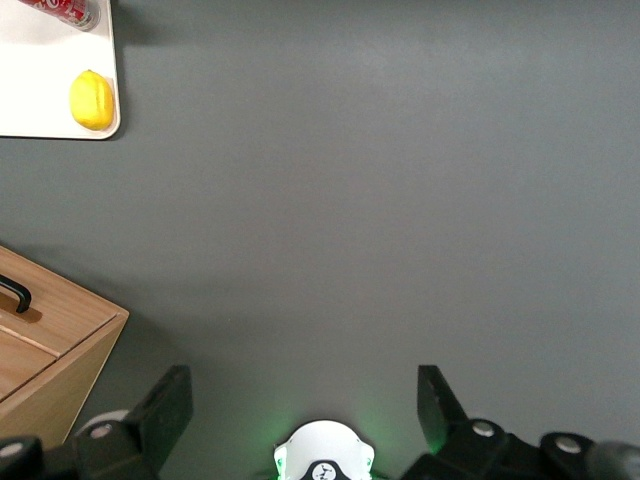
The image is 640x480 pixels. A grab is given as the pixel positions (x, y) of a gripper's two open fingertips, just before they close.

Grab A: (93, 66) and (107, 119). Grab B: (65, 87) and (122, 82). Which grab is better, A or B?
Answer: B

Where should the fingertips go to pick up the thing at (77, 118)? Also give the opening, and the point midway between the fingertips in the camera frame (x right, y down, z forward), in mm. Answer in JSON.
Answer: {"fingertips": [[66, 99], [126, 104]], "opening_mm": 89, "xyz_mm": [-344, -209, 576]}

